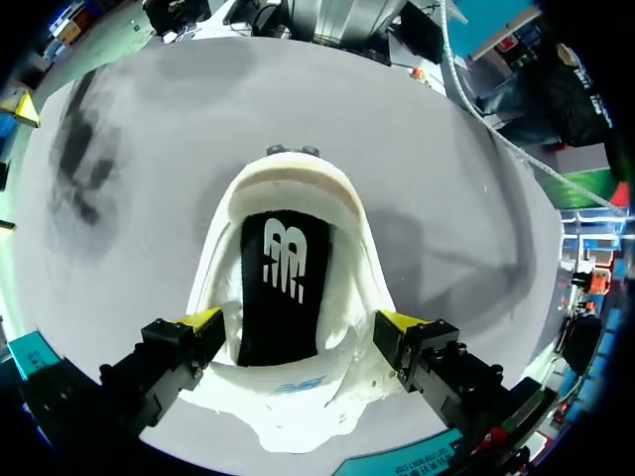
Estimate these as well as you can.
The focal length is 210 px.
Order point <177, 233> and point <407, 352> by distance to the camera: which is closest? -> point <407, 352>
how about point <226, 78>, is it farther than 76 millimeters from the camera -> yes
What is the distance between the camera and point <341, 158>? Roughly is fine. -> 187 millimeters
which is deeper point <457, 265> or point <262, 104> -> point <457, 265>
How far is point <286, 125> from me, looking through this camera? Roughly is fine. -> 179 millimeters
